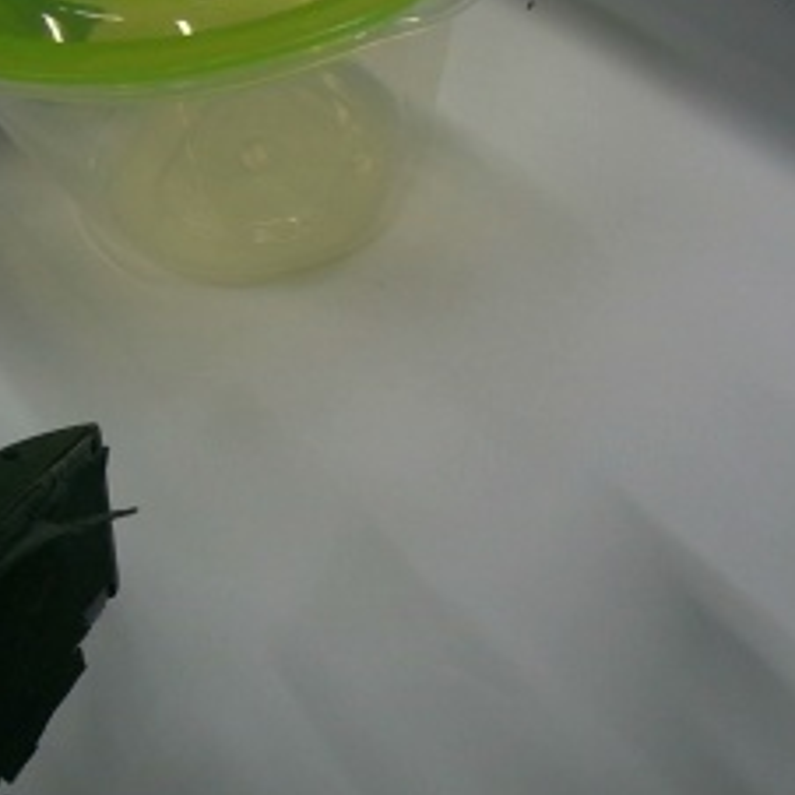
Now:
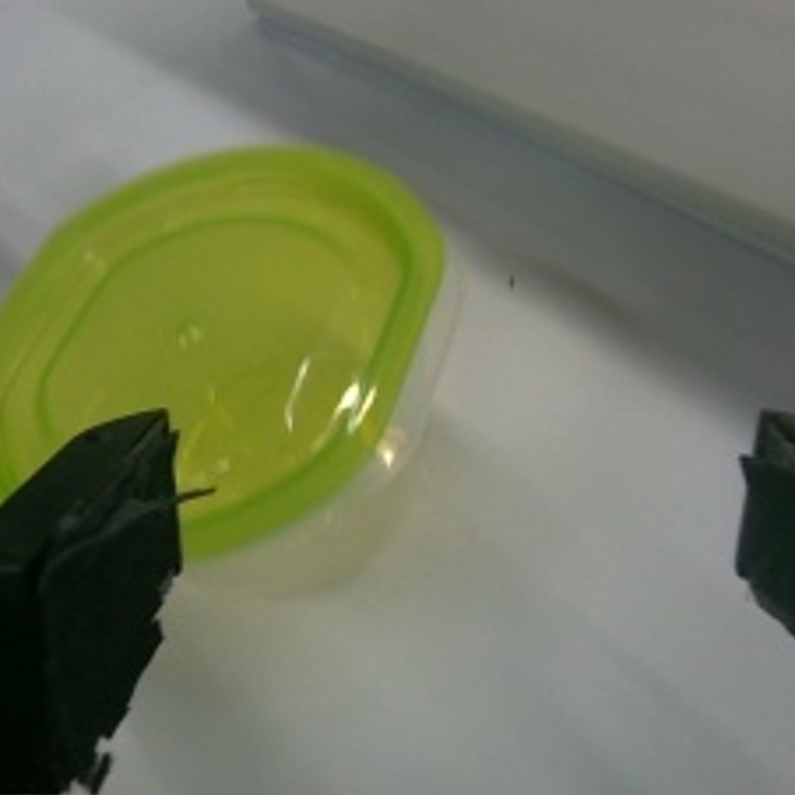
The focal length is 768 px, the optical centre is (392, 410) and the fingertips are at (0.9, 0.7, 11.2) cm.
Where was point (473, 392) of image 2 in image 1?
[483, 103]
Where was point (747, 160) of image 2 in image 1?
out of view
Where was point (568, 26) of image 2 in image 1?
out of view
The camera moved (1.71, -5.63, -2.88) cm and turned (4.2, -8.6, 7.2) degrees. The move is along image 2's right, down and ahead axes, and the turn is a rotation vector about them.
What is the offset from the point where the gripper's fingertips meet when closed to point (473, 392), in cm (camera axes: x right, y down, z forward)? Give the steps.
In image 1: (483, 103)
Lens distortion: small
Without the rotation = (483, 103) rotated by (-4.2, 8.6, -7.2) degrees = (562, 144)
Shift in y = 144 - 392 = -248 px
Pixels from centre = 144 - 410 = -266 px
Depth = (focal length × move down - pixels from centre × move ahead) / shift = (768 × (-5.63) - (-266) × (-2.88)) / (-248) = (-4323.84 - 766.08) / (-248) = -5089.92 / (-248) = 20.5 cm
Right of the camera = (x - centre x) × depth / focal length = (473 - 392) × 20.5 / 768 = 2.2 cm
Down from the camera = (y - centre y) × depth / focal length = (392 - 410) × 20.5 / 768 = -0.5 cm
From the fingertips = (right, down, depth) - fingertips = (2.2, -0.5, 20.5) - (0.9, 0.7, 11.2) = (1.3, -1.2, 9.3) cm
Between the fingers? no
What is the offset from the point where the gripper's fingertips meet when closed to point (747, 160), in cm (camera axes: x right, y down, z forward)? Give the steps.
In image 1: out of view, so can't triangulate
Estimated depth ≈ 20.0 cm
Right of the camera = (x - centre x) × depth / focal length = (747 - 392) × 20.0 / 768 = 9.2 cm
Down from the camera = (y - centre y) × depth / focal length = (160 - 410) × 20.0 / 768 = -6.5 cm
From the fingertips = (right, down, depth) - fingertips = (9.2, -6.5, 20.0) - (0.9, 0.7, 11.2) = (8.3, -7.2, 8.8) cm
Between the fingers? no
